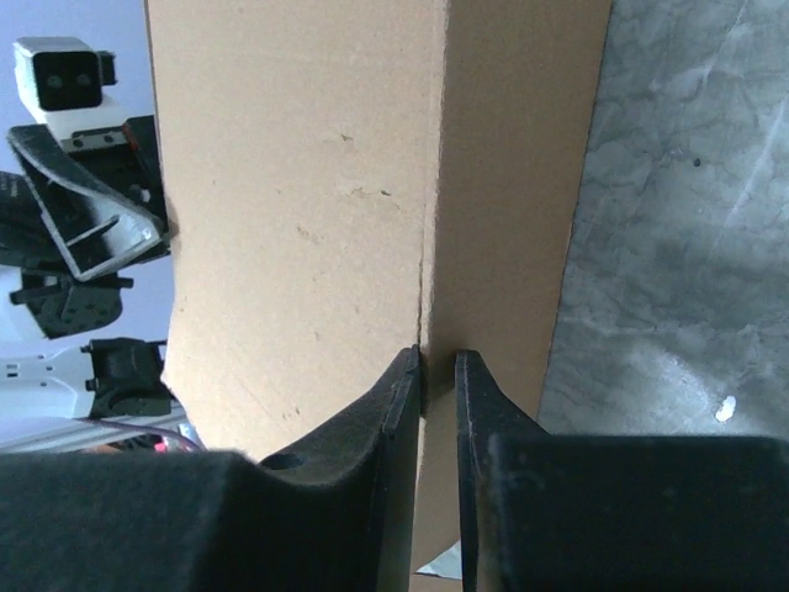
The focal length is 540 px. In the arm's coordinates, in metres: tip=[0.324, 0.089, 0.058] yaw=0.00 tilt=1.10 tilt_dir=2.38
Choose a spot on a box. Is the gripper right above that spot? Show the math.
Box: at (372, 122)
Going straight down, the gripper lands at: (519, 343)
Gap right in the picture ≈ -0.039 m
Gap up in the picture ≈ 0.066 m
Picture right, in the arm's axes = (cos(yaw), sin(yaw)) = (cos(0.00), sin(0.00)) = (1.000, 0.000)
Picture up, in the arm's axes = (-sin(yaw), cos(yaw)) = (0.000, 1.000)
Move = gap right × picture right + gap up × picture up = -0.039 × (1.000, 0.000) + 0.066 × (0.000, 1.000) = (-0.039, 0.066) m
Goal = tip + move = (0.324, 0.089) + (-0.039, 0.066) = (0.285, 0.155) m
Length of the move = √((-0.039)² + 0.066²) = 0.077 m
Lined up (within 0.02 m)? 0.077 ≥ 0.02, so no
